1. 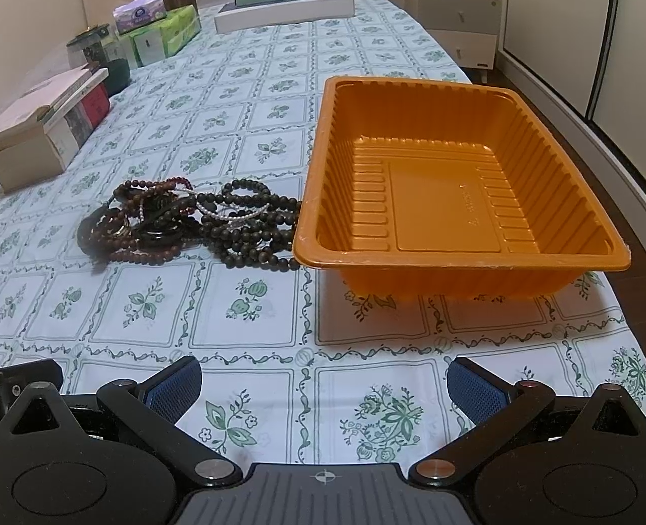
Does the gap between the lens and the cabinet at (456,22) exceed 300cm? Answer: No.
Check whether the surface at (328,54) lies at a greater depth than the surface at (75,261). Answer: Yes.
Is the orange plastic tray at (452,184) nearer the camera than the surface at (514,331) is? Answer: No.
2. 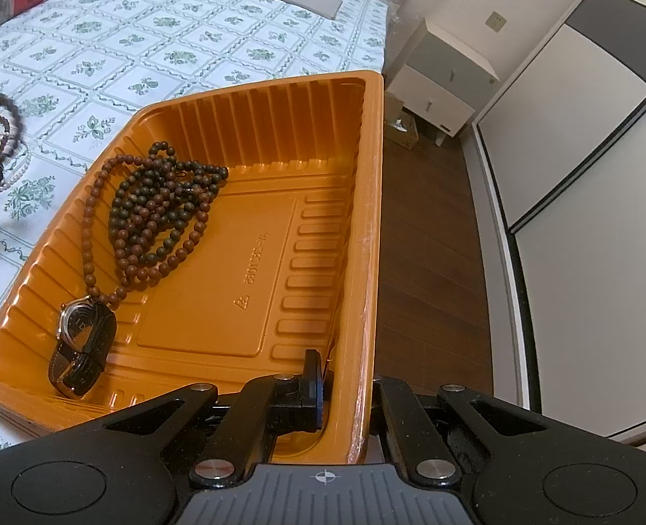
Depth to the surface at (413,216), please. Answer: Roughly 132.4cm from the viewpoint.
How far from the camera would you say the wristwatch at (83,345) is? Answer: I'd estimate 18.8cm.
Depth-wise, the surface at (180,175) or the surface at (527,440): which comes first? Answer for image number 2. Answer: The closer one is the surface at (527,440).
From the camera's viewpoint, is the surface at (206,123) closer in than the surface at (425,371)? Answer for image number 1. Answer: No.
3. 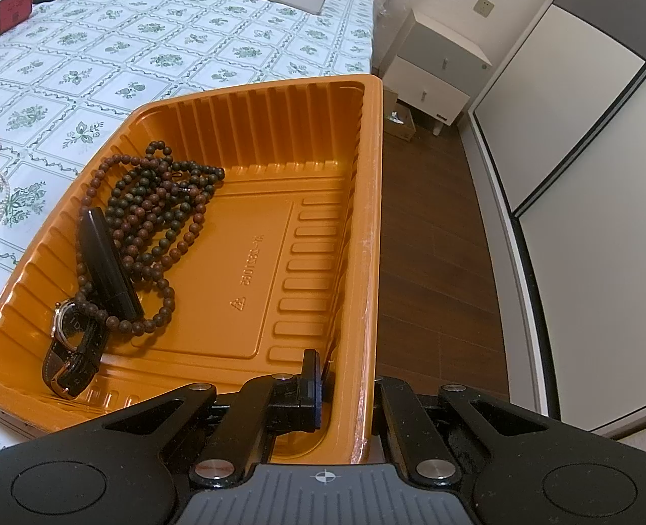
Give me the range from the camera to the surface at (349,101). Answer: I'd estimate 25.6cm.
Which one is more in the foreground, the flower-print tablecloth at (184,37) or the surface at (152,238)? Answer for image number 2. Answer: It looks like the surface at (152,238) is nearer.
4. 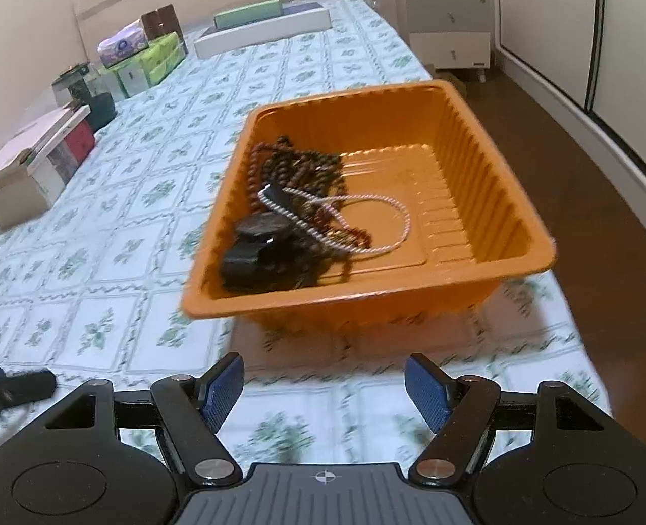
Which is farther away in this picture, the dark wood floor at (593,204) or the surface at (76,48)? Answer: The surface at (76,48).
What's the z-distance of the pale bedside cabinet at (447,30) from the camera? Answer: About 142.5cm.
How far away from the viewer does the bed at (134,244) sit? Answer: 36.4cm from the camera.
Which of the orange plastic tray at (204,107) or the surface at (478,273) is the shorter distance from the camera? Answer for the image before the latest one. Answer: I'd say the orange plastic tray at (204,107).
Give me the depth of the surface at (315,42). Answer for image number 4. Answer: It's roughly 76.0cm from the lens.
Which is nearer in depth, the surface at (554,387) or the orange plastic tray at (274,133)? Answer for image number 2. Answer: The orange plastic tray at (274,133) is the nearer one.
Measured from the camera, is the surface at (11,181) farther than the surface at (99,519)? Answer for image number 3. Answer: Yes.
